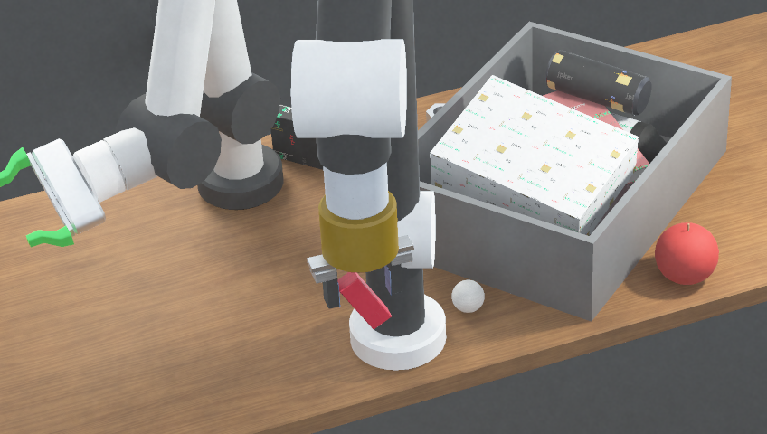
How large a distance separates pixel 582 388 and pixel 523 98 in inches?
43.58

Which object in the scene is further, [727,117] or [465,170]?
[727,117]

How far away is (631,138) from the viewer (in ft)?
7.58

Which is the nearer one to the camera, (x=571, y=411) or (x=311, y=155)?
(x=311, y=155)

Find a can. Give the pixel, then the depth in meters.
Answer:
(598, 82), 2.441 meters

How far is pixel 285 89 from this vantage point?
13.693 ft

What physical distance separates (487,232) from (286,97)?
1.94m

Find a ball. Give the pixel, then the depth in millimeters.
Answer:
[468, 296], 2251 millimeters

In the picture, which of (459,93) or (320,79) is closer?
(320,79)

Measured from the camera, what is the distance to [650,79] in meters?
2.50

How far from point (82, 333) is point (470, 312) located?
474 mm

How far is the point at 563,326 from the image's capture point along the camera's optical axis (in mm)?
2248

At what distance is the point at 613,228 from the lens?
2.22m

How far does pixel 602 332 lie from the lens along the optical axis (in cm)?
223.9

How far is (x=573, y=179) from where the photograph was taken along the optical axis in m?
2.27

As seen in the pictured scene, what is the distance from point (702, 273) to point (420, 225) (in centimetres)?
38.9

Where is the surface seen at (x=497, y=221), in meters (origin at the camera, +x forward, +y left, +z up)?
(2.244, -0.138, -0.005)

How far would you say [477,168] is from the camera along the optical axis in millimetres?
2292

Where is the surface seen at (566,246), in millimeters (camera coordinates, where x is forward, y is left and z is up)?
(2206, -216, -35)
